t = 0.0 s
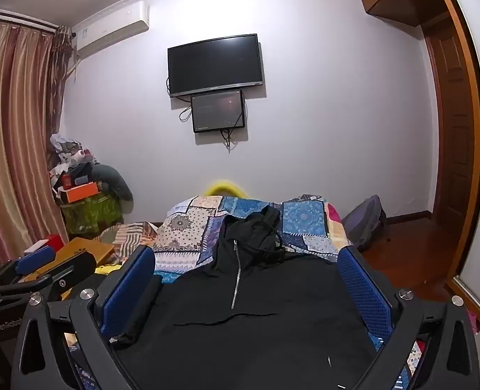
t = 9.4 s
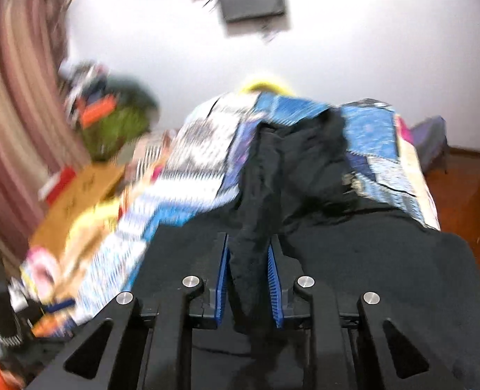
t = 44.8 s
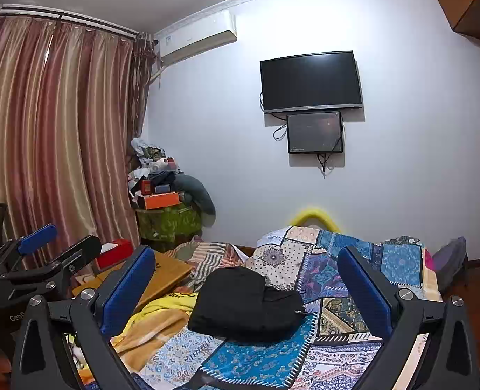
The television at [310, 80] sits 1.3 m from the camera.
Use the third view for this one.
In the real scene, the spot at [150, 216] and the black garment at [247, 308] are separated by 1.4 m, point to point.
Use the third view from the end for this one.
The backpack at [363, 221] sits 1.4 m from the camera.
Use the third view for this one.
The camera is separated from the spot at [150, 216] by 1.6 m.
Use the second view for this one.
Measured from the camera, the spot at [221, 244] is 0.1 m away.
